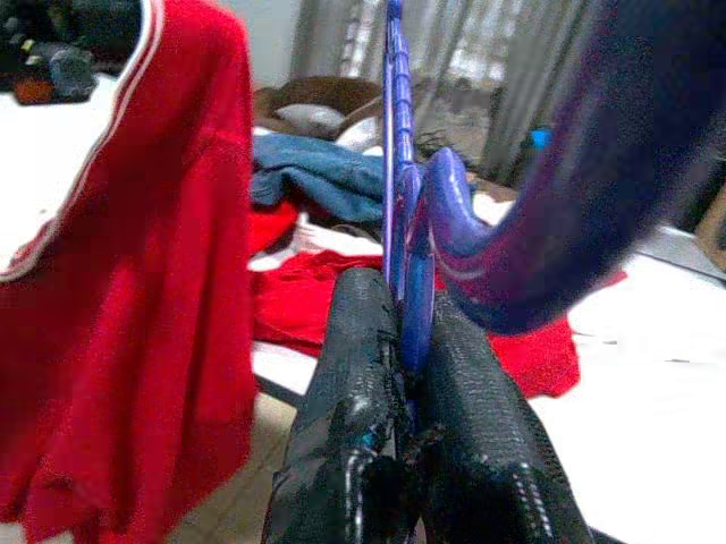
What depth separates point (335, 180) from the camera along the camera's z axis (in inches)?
22.04

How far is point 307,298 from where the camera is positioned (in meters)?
0.413

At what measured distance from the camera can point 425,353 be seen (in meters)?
0.071

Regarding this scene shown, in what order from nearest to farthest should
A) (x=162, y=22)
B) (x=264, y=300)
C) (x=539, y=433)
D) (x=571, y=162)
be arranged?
1. (x=571, y=162)
2. (x=539, y=433)
3. (x=162, y=22)
4. (x=264, y=300)

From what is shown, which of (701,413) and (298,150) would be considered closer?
(701,413)

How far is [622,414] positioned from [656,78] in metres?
0.470

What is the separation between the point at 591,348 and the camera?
0.498 m

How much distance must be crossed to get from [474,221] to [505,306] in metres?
0.013

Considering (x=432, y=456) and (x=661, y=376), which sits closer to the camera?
(x=432, y=456)

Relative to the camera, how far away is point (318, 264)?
18.33 inches

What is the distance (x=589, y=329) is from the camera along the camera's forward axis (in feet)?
1.640

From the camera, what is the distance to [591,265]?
0.046 m

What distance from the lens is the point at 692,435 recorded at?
41.5cm

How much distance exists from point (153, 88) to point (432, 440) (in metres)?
0.224

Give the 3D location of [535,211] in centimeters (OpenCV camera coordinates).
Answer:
(1.8, -0.6, 4.6)

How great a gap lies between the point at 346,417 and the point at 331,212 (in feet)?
1.644

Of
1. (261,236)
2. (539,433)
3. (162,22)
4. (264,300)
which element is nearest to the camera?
(539,433)

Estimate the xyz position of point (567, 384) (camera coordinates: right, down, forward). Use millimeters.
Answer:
(188, 108, 419)

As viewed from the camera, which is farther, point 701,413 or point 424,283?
point 701,413

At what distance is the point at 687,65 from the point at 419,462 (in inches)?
2.01

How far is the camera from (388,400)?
0.060 meters

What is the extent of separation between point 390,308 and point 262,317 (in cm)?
32.3

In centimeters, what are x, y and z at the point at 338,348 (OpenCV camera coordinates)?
(-0.3, 1.2, 6.7)
